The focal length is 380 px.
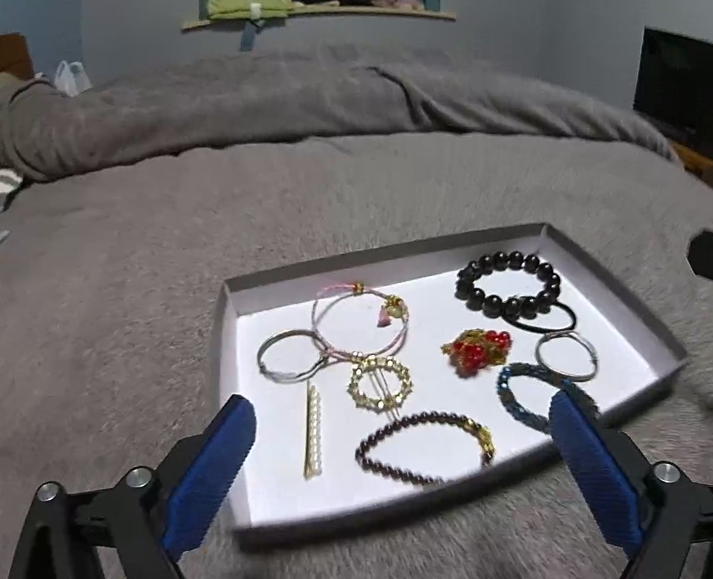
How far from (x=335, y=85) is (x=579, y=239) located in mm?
553

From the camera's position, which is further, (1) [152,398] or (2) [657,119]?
(2) [657,119]

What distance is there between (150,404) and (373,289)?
0.193m

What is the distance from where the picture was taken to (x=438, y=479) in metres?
0.177

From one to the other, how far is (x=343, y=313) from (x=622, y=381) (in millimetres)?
212

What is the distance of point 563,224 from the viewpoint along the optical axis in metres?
0.386

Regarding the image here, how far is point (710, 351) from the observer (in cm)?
20.6

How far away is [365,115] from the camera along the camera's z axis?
2.188ft

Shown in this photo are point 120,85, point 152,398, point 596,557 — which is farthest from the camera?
point 120,85

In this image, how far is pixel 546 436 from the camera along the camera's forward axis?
187mm

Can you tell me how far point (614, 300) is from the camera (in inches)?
9.80

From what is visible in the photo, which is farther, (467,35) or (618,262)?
(467,35)

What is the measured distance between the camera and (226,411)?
0.333 feet

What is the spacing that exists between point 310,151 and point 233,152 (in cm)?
14.3

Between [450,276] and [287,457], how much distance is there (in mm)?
198

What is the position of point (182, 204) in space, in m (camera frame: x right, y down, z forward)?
(-0.240, -0.114, 0.470)

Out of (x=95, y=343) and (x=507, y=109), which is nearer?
(x=95, y=343)

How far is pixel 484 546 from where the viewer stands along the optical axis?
0.140 meters

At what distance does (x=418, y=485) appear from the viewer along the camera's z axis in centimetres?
17.5

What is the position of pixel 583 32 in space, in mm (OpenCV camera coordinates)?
(1261, -1524, 1519)

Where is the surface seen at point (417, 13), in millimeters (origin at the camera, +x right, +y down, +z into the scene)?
(310, -1667, 1812)

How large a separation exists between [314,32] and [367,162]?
1.815 metres

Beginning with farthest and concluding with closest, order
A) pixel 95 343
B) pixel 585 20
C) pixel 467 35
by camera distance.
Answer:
1. pixel 467 35
2. pixel 585 20
3. pixel 95 343
